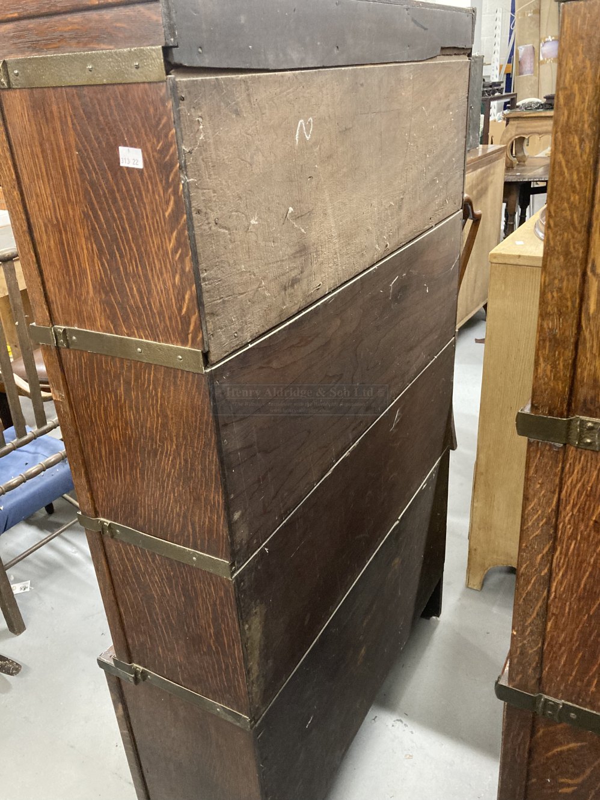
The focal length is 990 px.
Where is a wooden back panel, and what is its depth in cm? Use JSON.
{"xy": [322, 366], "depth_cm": 148.0}
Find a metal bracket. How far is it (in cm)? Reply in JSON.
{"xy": [119, 346], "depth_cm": 129.0}
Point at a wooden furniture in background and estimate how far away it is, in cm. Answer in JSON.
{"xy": [505, 403], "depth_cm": 218.4}
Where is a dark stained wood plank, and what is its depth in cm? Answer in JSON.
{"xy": [338, 532], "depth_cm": 162.8}
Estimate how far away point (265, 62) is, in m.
1.231
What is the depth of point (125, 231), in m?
1.217
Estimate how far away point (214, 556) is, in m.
1.354
